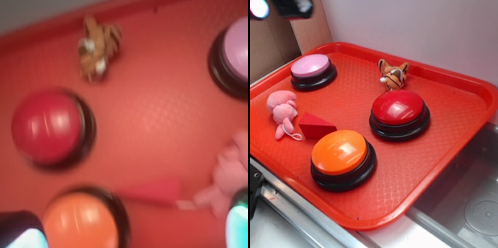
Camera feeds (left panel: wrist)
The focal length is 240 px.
Would the tiger at (97,48) make it through a 5 cm-wide passage? Reply YES or NO. YES
wondering how long the tiger at (97,48) is
In cm, please. 5.8 cm
